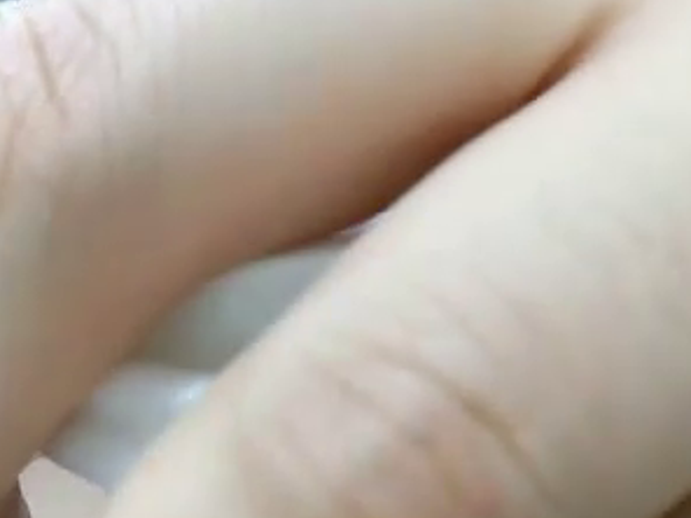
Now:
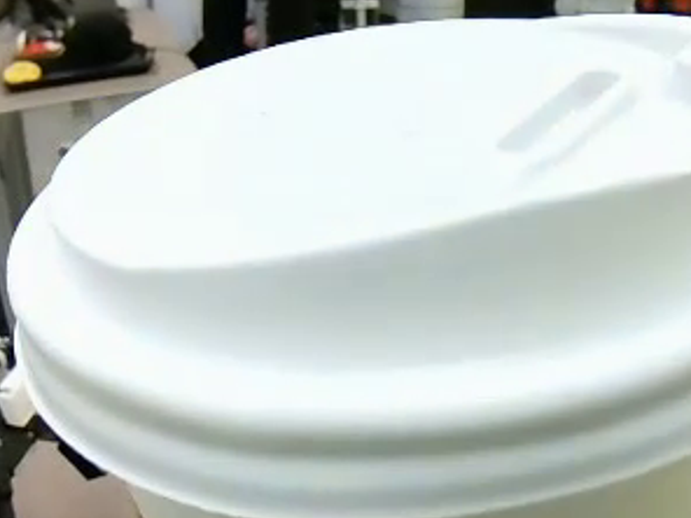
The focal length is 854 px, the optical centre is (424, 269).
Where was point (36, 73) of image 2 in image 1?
out of view
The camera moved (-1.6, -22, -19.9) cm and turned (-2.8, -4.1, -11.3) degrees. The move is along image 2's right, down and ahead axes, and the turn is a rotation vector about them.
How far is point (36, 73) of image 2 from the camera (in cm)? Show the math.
In image 1: out of view, so can't triangulate
Depth by eye ≈ 196.6 cm
